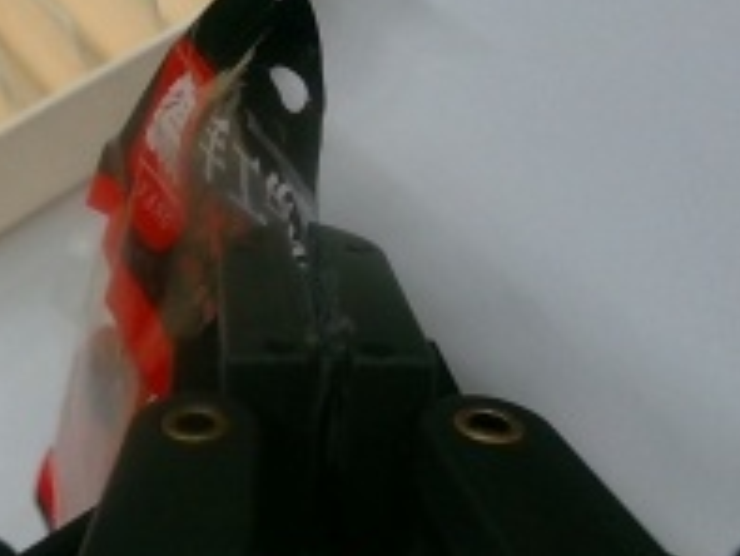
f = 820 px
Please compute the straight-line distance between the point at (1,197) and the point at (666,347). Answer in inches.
roughly 7.8 inches
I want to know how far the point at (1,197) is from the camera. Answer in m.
roughly 0.234 metres
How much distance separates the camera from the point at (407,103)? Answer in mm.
roughly 291 millimetres
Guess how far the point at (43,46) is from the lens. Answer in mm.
roughly 285 millimetres
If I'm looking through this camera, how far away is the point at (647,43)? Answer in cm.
roughly 30.9 centimetres
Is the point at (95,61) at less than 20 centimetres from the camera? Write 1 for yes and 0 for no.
0
